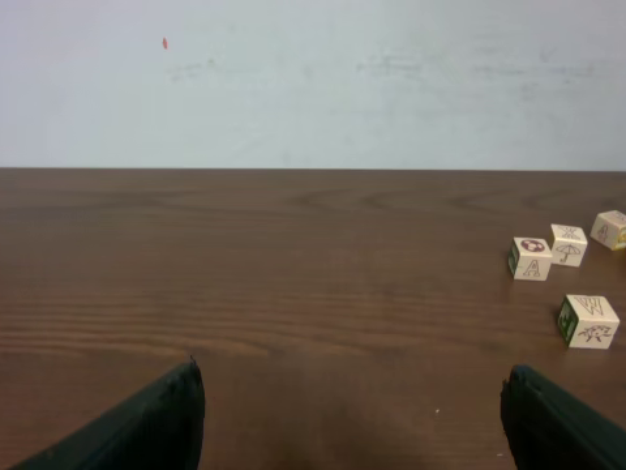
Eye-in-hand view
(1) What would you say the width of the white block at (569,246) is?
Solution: 1.2 inches
